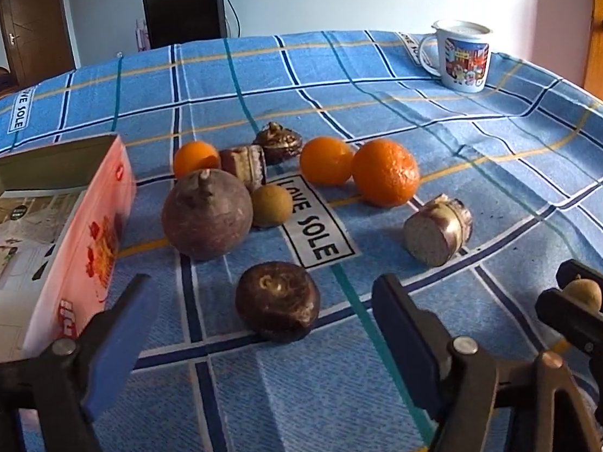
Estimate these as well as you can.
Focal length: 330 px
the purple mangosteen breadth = 4.6 cm
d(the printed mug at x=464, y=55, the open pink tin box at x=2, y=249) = 57.3 cm
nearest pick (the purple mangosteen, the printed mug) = the purple mangosteen
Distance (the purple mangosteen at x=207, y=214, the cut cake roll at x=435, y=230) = 11.6 cm
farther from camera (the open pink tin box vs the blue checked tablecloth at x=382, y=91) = the blue checked tablecloth
